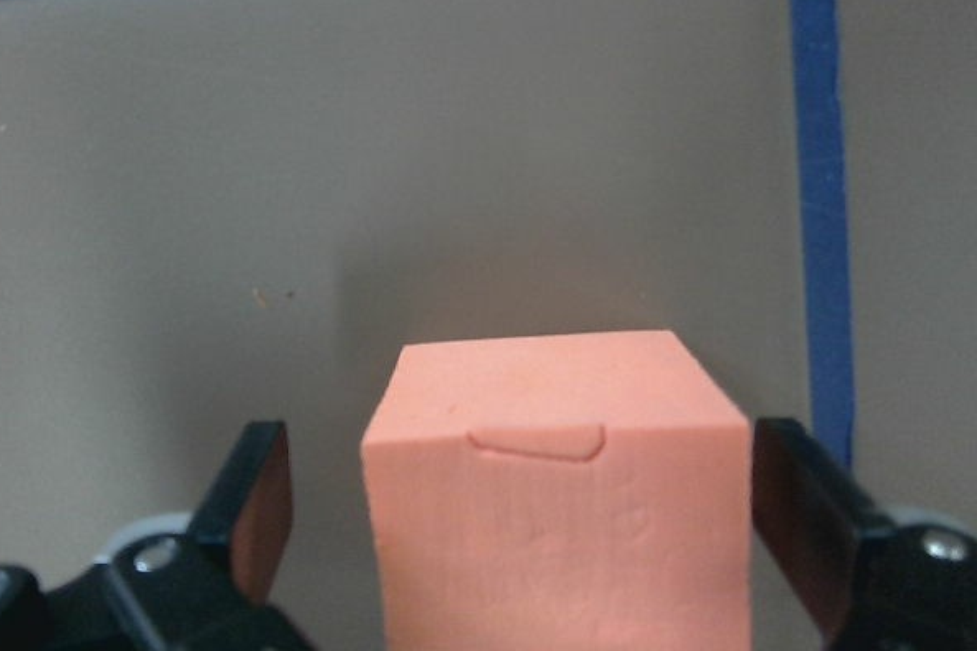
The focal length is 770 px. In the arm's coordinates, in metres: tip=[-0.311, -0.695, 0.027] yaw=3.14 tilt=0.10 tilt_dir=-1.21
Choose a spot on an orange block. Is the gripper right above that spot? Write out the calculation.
Orange block: pixel (557, 482)
Where the gripper would land: (519, 440)
Offset right in the picture ≈ 0.005 m
Offset up in the picture ≈ 0.010 m (measured in the arm's xy plane; from this camera angle, the point appears below the landing spot)
Picture right, in the arm's axes = (cos(yaw), sin(yaw)) = (cos(3.14), sin(3.14)) = (-1.000, 0.002)
Picture up, in the arm's axes = (-sin(yaw), cos(yaw)) = (-0.002, -1.000)
Move = offset right × picture right + offset up × picture up = 0.005 × (-1.000, 0.002) + 0.010 × (-0.002, -1.000) = (-0.005, -0.010) m
Target = tip + move = (-0.311, -0.695) + (-0.005, -0.010) = (-0.316, -0.705) m
Distance to move = √((-0.005)² + (-0.010)²) = 0.011 m
Lined up (within 0.02 m)? 0.011 < 0.02, so yes
